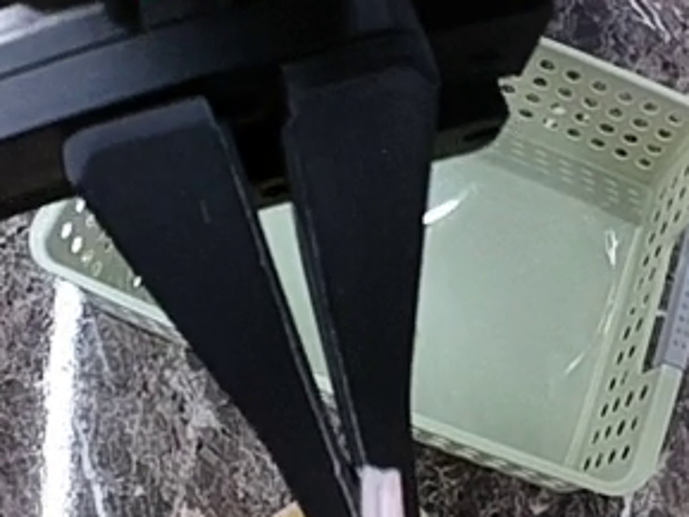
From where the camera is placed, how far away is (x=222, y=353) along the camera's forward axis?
10.0 cm

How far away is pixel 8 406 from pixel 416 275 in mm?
364

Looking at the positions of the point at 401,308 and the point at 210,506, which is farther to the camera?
the point at 210,506

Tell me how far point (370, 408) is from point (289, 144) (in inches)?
1.37

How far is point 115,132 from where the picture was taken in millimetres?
96

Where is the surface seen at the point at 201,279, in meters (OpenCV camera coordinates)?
(-0.017, 0.003, 0.099)

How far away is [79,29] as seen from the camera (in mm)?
97

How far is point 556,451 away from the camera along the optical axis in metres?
0.404

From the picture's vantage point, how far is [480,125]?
0.151 meters

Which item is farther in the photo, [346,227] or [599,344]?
[599,344]

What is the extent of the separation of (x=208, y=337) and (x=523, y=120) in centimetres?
38.7

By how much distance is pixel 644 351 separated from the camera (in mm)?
371

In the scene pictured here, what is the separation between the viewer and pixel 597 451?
14.83 inches

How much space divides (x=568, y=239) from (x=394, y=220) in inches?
14.44

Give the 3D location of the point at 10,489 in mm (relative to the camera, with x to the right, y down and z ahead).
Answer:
(-174, 119, 390)

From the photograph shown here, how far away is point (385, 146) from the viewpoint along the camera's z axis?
100 mm

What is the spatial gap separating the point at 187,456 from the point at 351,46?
1.104ft

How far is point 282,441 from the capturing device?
0.339 ft

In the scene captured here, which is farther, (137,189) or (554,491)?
(554,491)

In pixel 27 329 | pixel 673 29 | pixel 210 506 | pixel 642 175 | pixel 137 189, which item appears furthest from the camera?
pixel 673 29

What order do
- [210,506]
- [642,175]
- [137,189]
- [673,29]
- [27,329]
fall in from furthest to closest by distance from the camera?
[673,29] > [642,175] > [27,329] > [210,506] > [137,189]

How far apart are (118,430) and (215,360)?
0.329m

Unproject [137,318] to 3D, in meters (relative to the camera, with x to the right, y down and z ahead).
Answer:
(-0.095, 0.027, 0.366)
